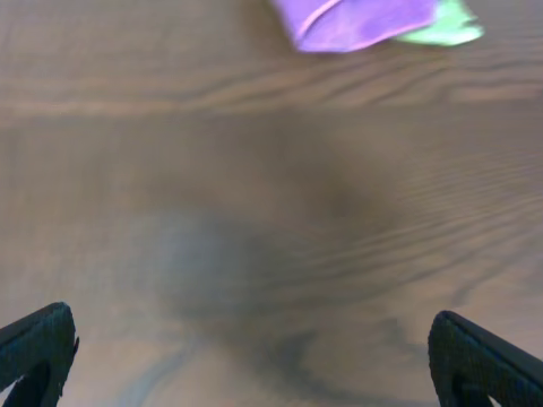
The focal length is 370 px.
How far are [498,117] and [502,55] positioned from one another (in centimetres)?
9.0

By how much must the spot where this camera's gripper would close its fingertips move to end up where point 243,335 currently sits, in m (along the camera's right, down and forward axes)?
(-0.011, 0.047, 0.131)

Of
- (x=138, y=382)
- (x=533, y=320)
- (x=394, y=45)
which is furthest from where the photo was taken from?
(x=394, y=45)

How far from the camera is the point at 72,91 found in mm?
288

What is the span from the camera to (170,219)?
0.252m

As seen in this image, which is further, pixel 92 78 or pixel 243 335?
pixel 92 78

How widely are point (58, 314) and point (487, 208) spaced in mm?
308

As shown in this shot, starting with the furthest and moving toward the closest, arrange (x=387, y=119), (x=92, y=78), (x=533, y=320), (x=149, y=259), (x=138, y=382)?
(x=387, y=119)
(x=92, y=78)
(x=533, y=320)
(x=149, y=259)
(x=138, y=382)

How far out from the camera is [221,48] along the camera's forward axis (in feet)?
1.098

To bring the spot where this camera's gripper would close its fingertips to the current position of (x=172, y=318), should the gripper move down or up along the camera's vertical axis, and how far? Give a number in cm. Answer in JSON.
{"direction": "down", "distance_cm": 3.6}

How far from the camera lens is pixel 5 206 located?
236 millimetres

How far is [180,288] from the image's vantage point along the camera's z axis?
232mm

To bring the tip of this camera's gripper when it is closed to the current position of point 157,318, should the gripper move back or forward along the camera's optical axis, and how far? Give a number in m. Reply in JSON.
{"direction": "forward", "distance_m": 0.127}

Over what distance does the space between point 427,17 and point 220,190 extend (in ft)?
0.841

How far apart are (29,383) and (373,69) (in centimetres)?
35.5

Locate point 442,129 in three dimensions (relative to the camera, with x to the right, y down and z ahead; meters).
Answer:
(0.150, -0.065, 0.331)

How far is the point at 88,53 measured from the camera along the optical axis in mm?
308

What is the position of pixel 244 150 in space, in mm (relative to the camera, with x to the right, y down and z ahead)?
(-21, -41, 287)

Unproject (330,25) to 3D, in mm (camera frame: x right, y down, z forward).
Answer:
(53, -161, 332)

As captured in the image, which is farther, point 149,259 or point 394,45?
point 394,45

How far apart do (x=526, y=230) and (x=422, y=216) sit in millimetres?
85

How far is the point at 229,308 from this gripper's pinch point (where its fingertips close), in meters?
0.142

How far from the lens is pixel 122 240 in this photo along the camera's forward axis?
240 mm

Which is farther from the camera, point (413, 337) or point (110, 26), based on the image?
point (110, 26)

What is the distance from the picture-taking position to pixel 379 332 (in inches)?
9.46

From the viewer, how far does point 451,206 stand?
0.967ft

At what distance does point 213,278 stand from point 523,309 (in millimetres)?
216
